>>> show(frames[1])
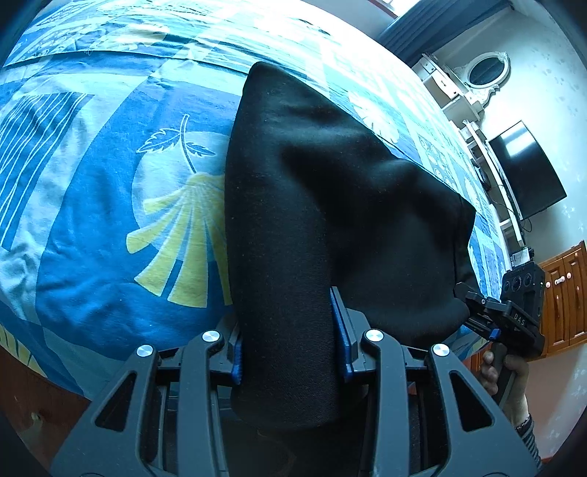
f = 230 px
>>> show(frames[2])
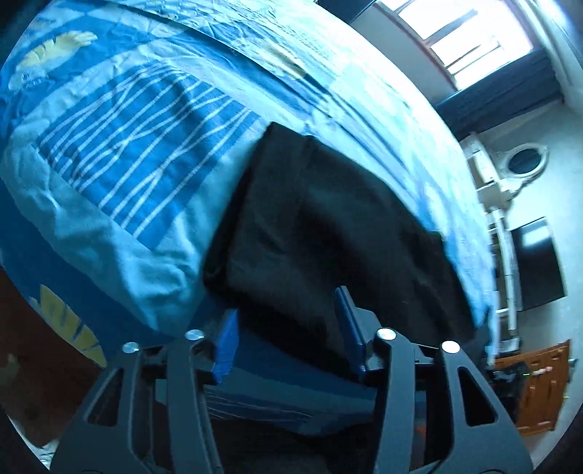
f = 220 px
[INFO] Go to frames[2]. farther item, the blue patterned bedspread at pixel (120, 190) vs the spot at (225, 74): the spot at (225, 74)
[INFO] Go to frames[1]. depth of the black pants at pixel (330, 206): 14.2 cm
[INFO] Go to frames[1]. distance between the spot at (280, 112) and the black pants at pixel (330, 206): 7.5 cm
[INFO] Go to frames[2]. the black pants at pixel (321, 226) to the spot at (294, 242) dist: 2.6 cm
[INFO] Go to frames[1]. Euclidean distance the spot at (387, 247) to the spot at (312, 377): 11.8 cm
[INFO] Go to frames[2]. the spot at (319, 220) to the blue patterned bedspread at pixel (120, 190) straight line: 14.4 cm
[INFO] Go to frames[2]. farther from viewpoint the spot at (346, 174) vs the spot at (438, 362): the spot at (346, 174)
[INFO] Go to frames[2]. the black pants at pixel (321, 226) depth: 16.6 cm
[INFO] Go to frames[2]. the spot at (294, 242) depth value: 15.5 cm
